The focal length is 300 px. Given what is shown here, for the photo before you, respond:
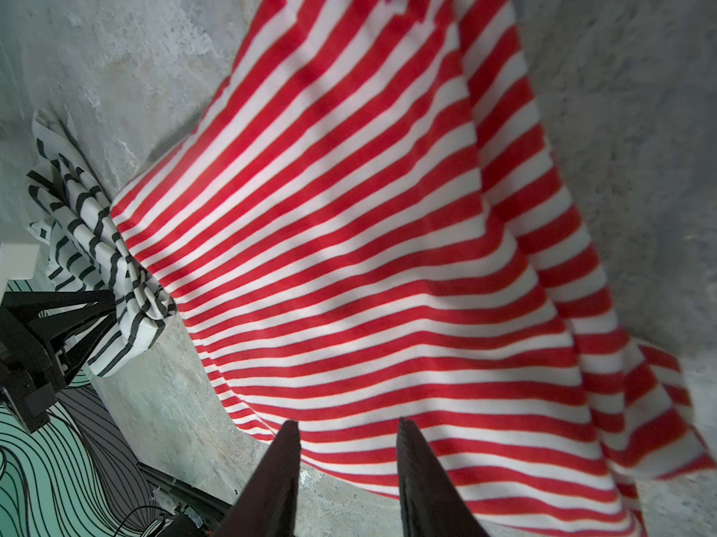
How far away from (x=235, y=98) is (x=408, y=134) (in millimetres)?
69

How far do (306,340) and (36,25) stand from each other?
27.9 centimetres

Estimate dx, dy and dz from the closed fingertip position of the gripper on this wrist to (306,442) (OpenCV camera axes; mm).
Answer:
(-22, 36, 64)

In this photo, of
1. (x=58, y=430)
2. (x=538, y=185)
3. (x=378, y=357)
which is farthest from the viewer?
(x=58, y=430)

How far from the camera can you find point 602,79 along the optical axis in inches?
3.05

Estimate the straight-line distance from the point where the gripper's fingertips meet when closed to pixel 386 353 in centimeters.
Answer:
4.3

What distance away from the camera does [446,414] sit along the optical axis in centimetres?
12.0

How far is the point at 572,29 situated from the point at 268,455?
0.125 m

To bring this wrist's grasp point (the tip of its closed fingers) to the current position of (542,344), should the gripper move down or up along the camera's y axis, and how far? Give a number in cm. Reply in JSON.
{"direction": "up", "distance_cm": 2.8}

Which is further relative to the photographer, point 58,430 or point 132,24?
point 58,430

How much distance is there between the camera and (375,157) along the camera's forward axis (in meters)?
0.100

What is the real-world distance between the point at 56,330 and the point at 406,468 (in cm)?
29.2

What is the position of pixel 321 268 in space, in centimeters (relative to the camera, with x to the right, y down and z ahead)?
(-1.6, 0.0, 13.1)

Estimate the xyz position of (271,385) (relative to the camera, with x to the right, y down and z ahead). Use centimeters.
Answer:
(-4.9, 6.1, 16.7)

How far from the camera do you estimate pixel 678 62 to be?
0.071 m

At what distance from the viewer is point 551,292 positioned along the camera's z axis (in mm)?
93

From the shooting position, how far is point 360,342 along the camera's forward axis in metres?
0.136

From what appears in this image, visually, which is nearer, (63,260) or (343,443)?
(343,443)

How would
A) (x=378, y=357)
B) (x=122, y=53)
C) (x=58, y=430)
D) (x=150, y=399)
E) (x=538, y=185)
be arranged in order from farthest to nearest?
(x=58, y=430) > (x=150, y=399) > (x=122, y=53) > (x=378, y=357) > (x=538, y=185)

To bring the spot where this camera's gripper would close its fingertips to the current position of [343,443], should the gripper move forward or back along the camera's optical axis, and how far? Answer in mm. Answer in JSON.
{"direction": "forward", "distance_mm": 54}

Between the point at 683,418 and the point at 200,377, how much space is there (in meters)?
0.302

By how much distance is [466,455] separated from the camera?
0.120m

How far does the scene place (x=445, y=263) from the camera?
10.2cm

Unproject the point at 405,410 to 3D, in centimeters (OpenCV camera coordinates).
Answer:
(2.0, 5.7, 13.2)

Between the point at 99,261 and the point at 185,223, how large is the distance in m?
0.157

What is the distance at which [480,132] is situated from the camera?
0.282ft

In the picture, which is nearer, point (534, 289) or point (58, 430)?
point (534, 289)
